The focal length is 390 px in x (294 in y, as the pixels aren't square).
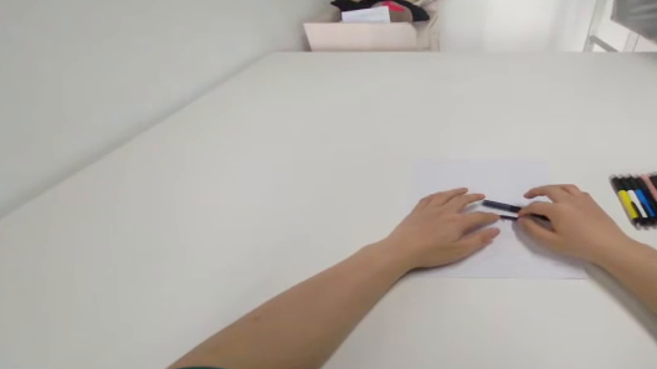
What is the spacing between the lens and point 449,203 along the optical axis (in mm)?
427

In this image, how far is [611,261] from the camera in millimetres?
310

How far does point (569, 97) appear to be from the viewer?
30.46 inches

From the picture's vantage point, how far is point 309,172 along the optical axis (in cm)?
65.7

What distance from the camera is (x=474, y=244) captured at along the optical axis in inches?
15.82

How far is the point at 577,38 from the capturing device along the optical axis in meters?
2.25

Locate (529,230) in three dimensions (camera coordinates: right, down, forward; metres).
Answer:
(0.225, 0.069, 0.395)

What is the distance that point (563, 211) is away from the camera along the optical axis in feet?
1.19

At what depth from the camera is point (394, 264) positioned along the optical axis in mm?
379

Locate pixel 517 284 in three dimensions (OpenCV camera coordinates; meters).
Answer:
(0.205, 0.148, 0.383)

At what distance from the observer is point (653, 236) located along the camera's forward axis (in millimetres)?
368
